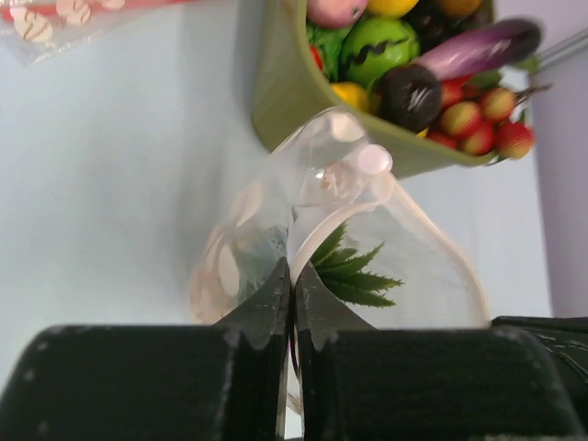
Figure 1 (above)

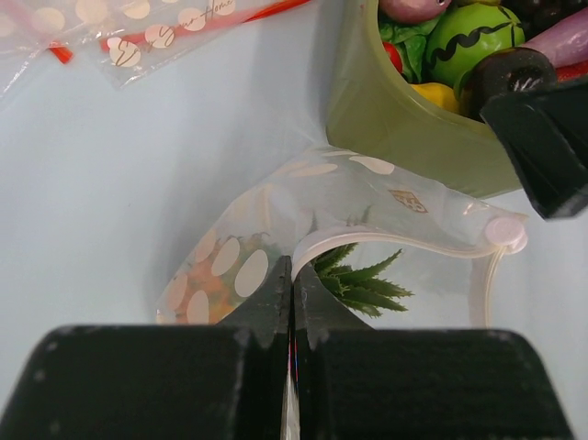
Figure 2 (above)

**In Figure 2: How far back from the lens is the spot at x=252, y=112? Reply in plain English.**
I'd say 401 millimeters.

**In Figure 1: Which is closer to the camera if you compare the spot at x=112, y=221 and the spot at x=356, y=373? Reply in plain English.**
Looks like the spot at x=356, y=373.

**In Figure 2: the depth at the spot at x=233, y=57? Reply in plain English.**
The depth is 410 millimeters.

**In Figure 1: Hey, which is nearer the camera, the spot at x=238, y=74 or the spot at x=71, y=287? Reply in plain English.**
The spot at x=71, y=287 is closer to the camera.

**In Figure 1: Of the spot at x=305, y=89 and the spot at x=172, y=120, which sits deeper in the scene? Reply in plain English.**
That's the spot at x=172, y=120.

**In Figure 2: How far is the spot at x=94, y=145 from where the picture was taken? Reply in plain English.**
The spot at x=94, y=145 sits about 349 millimeters away.

